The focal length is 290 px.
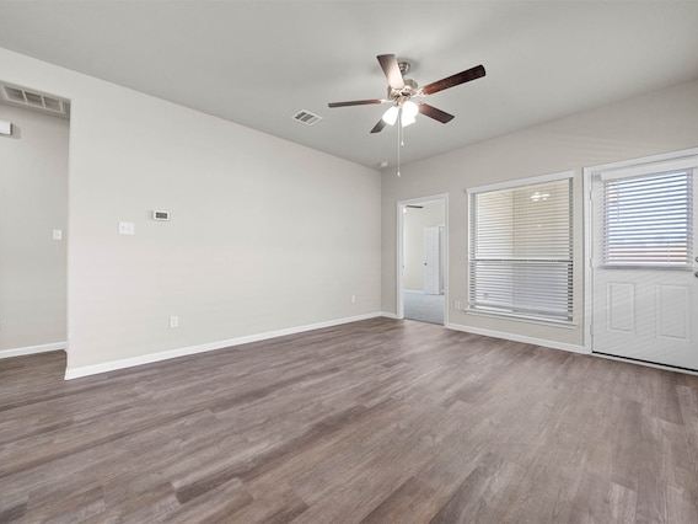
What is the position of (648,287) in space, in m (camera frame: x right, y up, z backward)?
(3.25, -0.28, -3.39)

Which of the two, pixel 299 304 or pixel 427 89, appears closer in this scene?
pixel 427 89

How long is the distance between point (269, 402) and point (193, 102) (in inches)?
132

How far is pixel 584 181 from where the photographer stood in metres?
3.75

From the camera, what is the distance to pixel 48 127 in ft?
11.0

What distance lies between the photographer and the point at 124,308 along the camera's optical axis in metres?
2.94

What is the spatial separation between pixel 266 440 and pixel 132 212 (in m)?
2.73

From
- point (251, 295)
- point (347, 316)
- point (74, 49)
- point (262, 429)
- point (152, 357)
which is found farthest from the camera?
point (347, 316)

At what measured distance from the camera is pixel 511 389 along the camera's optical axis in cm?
268

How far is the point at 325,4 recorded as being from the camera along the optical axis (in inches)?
80.4

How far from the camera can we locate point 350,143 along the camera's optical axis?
14.9 ft

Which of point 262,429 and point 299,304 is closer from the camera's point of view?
point 262,429

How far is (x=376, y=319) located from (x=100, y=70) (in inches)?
202

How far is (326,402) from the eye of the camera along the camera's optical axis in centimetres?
234

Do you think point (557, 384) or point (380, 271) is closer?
point (557, 384)

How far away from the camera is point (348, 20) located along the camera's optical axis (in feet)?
7.16

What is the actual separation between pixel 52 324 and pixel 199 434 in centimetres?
317

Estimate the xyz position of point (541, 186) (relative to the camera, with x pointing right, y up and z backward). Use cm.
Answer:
(260, 103, -415)

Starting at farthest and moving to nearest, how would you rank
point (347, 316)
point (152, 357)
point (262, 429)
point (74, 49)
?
1. point (347, 316)
2. point (152, 357)
3. point (74, 49)
4. point (262, 429)

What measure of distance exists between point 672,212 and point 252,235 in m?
4.82

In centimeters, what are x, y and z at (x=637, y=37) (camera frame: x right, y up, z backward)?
(229, 180, -248)

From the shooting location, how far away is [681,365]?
3201 millimetres

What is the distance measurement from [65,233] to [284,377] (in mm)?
3418
